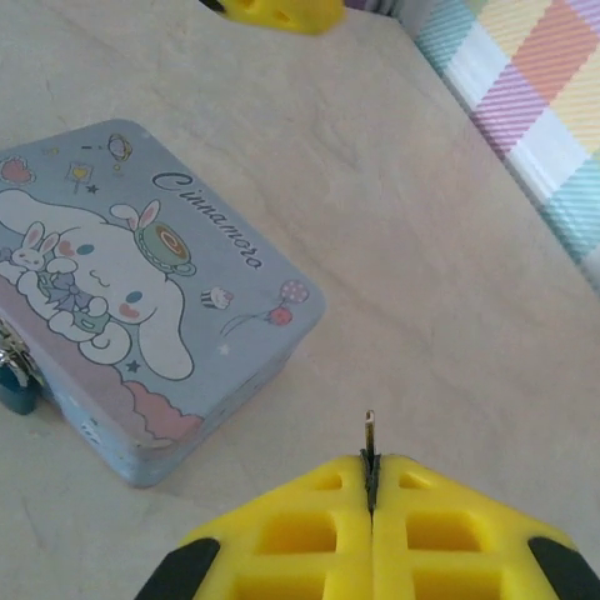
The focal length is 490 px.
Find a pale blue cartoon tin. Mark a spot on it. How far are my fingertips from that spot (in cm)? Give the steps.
Where the fingertips would meet: at (372, 486), depth ≈ 9.3 cm
Pale blue cartoon tin: at (154, 311), depth ≈ 23.6 cm
Forward = object depth − fingertip depth = 23.6 − 9.3 = 14.3 cm
Right of the fingertips ≈ -10.3 cm
Down from the fingertips ≈ -3.0 cm
Distance = √(forward² + right² + down²) = √(14.3² + (-10.3)² + (-3.0)²) = 17.9 cm
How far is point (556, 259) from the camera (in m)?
0.562
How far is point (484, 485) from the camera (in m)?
0.350
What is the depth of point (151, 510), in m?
0.255
